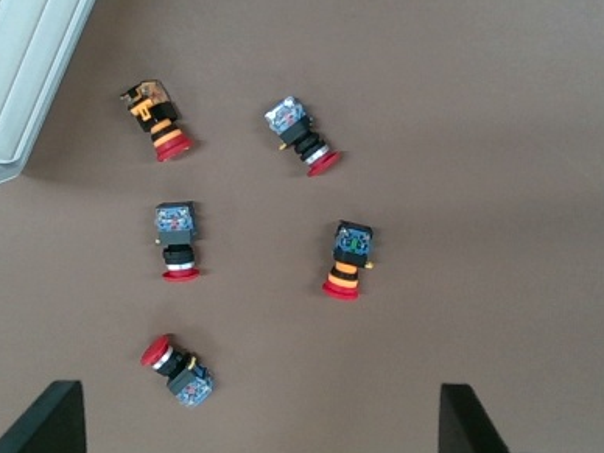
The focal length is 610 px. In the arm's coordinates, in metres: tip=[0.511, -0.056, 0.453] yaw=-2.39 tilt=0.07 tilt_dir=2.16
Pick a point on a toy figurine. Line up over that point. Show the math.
Toy figurine: pixel (288, 120)
Going straight down, the gripper lands at: (293, 182)
Gap right in the picture ≈ -0.002 m
Gap up in the picture ≈ 0.064 m
Picture right, in the arm's axes = (cos(yaw), sin(yaw)) = (cos(-2.39), sin(-2.39)) = (-0.731, -0.683)
Picture up, in the arm's axes = (-sin(yaw), cos(yaw)) = (0.683, -0.731)
Move = gap right × picture right + gap up × picture up = -0.002 × (-0.731, -0.683) + 0.064 × (0.683, -0.731) = (0.045, -0.045) m
New position = tip + move = (0.511, -0.056) + (0.045, -0.045) = (0.556, -0.101) m
Length of the move = √(0.045² + (-0.045)²) = 0.064 m
Lined up to begin with (within 0.02 m)? 0.064 ≥ 0.02, so no
